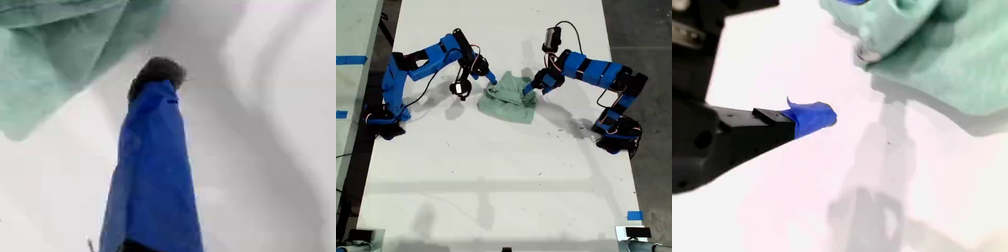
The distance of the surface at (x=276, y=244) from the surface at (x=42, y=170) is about 10.5 cm.
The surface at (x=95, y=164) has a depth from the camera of 23.8 cm.
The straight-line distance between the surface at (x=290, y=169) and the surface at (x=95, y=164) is 8.5 cm.
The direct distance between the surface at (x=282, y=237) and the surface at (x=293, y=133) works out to 4.5 cm.
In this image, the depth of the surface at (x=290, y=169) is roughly 18.9 cm.
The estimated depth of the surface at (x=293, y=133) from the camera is 18.1 cm.
